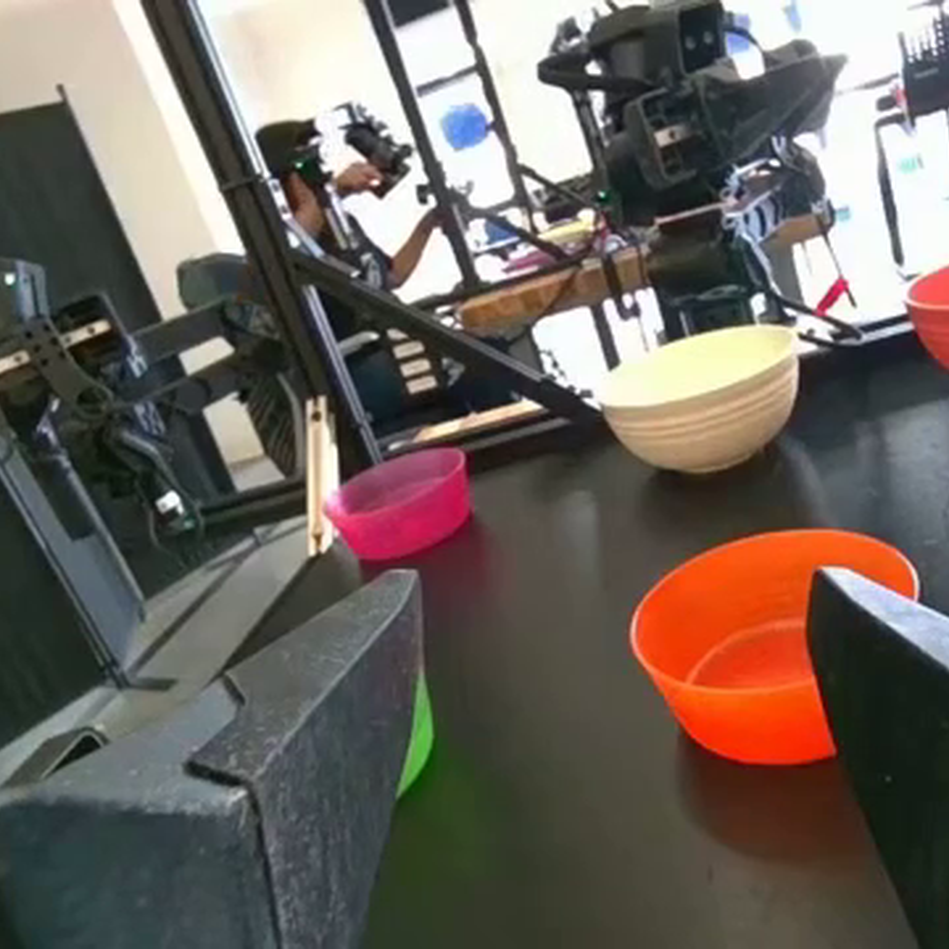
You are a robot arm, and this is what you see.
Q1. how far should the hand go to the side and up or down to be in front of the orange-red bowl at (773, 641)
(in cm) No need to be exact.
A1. right: 9, then down: 17

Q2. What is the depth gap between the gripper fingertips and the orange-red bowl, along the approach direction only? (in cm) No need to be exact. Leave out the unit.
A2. 27

